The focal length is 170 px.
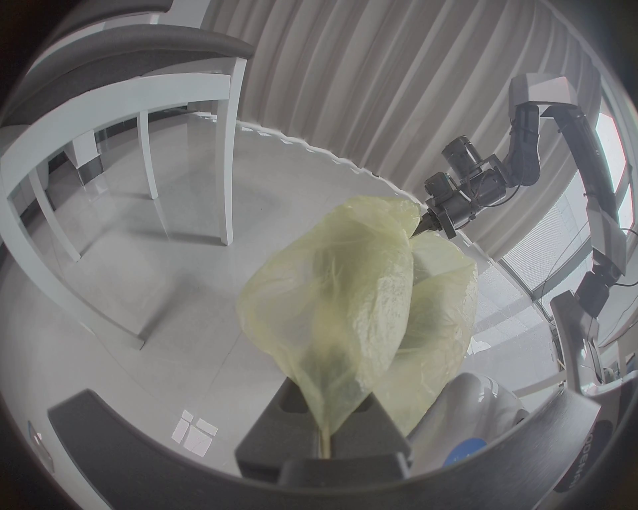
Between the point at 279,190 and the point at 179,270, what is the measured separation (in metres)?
0.499

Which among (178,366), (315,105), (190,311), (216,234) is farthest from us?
(315,105)

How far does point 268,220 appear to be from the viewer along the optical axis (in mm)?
560

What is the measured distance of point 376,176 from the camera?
1265 mm

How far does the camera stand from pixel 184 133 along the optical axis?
33.09 inches

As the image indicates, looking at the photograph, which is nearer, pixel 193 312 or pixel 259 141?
pixel 193 312

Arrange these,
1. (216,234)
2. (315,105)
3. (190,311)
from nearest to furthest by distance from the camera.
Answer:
(190,311) → (216,234) → (315,105)

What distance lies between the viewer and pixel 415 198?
123.9 centimetres

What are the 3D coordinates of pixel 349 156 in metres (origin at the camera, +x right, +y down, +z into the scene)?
(0.231, -0.763, 1.201)

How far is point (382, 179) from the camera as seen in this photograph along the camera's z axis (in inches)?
50.45

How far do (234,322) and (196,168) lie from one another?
0.715 metres

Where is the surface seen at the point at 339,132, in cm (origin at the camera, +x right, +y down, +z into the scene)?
(14.8, -90.2, 109.1)

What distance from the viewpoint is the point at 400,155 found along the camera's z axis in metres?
1.104

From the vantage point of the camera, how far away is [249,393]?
26.0cm

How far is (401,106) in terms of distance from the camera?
2.790 feet

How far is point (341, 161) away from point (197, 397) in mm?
1452

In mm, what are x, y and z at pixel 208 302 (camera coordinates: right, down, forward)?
(-249, 104, 338)

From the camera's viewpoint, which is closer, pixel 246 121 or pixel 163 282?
pixel 163 282

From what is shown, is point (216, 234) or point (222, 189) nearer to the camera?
point (222, 189)

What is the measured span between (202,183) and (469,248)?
180.3cm

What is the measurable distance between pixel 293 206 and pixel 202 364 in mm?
580

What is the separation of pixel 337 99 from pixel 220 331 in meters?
1.424

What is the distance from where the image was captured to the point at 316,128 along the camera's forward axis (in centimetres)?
108.4
